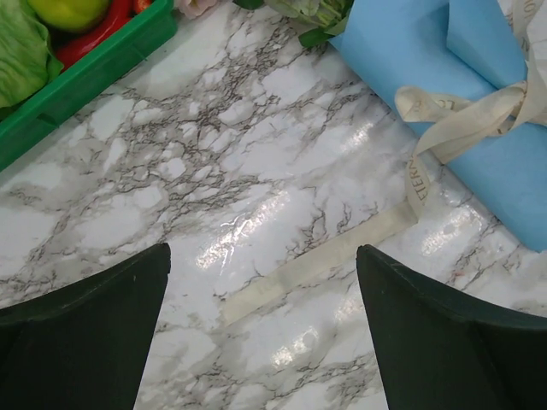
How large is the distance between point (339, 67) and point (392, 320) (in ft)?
1.03

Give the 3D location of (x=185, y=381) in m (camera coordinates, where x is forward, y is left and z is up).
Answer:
(0.363, 0.098, -0.188)

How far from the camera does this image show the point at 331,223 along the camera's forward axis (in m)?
0.35

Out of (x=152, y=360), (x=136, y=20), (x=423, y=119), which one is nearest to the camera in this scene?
(x=423, y=119)

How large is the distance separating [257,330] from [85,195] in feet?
0.81

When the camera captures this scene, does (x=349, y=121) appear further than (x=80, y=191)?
No

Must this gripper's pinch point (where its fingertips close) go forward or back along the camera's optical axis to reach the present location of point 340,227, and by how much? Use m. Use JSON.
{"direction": "forward", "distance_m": 0.203}

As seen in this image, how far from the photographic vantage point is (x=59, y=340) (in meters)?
0.07

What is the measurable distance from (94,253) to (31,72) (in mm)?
192

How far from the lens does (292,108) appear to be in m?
0.36

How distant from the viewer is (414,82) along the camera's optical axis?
293mm

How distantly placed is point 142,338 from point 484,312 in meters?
0.11

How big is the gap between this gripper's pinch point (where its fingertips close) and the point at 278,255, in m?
0.21

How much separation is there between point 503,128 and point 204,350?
1.186ft

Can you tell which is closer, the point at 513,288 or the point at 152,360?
the point at 513,288

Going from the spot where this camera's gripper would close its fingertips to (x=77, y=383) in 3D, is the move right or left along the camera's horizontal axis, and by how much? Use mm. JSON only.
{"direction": "left", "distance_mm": 43}

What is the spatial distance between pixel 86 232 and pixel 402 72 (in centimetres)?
36.8

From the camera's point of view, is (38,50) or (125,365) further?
(38,50)

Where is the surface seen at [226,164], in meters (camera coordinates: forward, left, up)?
(0.364, 0.054, 0.049)

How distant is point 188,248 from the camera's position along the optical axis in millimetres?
366

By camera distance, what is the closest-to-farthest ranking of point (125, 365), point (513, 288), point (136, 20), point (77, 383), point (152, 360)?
point (77, 383)
point (125, 365)
point (136, 20)
point (513, 288)
point (152, 360)

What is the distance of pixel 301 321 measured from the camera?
354 mm

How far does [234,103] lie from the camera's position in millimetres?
365

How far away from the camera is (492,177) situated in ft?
1.01

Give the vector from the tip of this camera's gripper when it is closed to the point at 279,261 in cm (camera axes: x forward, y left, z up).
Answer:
(20.8, -1.1, -3.7)

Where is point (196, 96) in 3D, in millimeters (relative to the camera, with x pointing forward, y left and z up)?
(369, 88, 125)

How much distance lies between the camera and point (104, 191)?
376 millimetres
